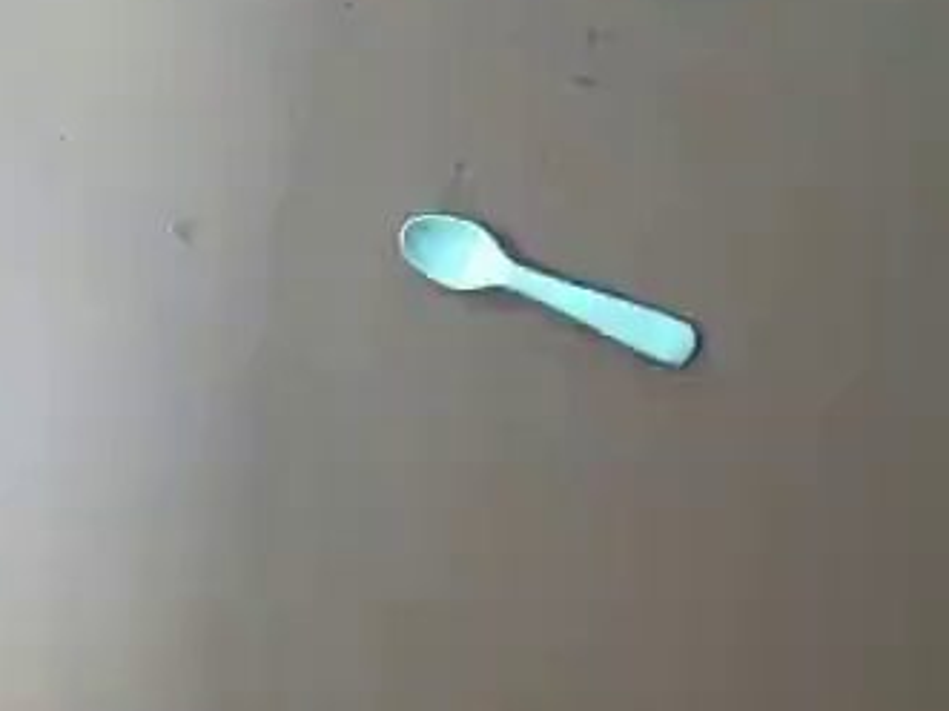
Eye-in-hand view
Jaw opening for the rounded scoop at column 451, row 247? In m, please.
0.035m
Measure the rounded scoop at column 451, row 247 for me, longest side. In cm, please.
5.0cm
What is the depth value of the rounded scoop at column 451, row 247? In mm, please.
554mm
